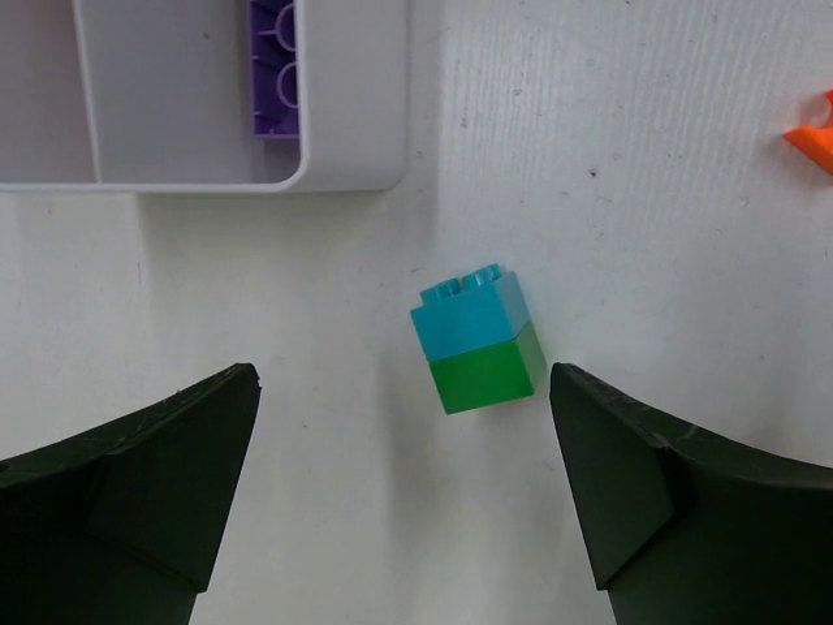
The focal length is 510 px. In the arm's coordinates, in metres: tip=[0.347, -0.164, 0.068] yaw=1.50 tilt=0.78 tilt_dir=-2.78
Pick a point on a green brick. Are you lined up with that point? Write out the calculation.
Green brick: at (501, 371)
Going straight down, the gripper lands at: (430, 354)
Gap right in the picture ~ 0.024 m
Gap up in the picture ~ -0.003 m
Picture right, in the arm's axes = (cos(yaw), sin(yaw)) = (cos(1.50), sin(1.50)) = (0.071, 0.997)
Picture up, in the arm's axes = (-sin(yaw), cos(yaw)) = (-0.997, 0.071)
Move = gap right * picture right + gap up * picture up = 0.024 * (0.071, 0.997) + (-0.003) * (-0.997, 0.071) = (0.005, 0.024) m
Goal = tip + move = (0.347, -0.164) + (0.005, 0.024) = (0.352, -0.140) m
Distance to move = sqrt(0.005**2 + 0.024**2) = 0.025 m
Lined up (within 0.02 m)? 0.025 >= 0.02, so no
